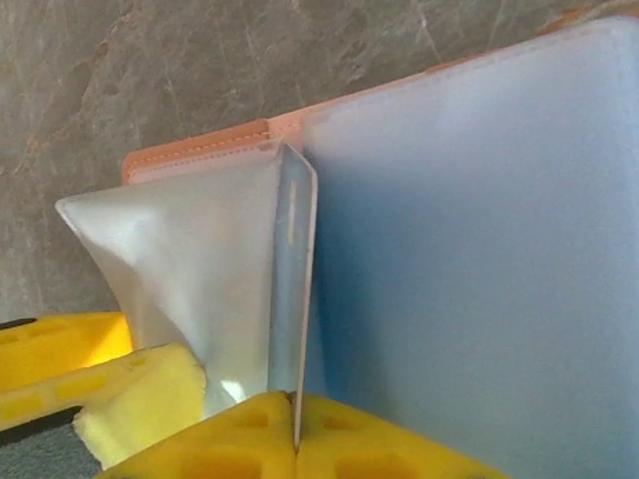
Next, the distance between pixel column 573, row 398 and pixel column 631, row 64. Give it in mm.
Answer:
46 mm
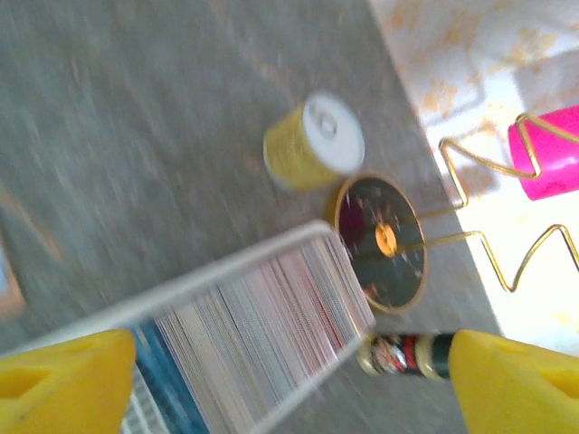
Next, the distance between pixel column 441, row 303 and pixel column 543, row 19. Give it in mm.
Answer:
376 mm
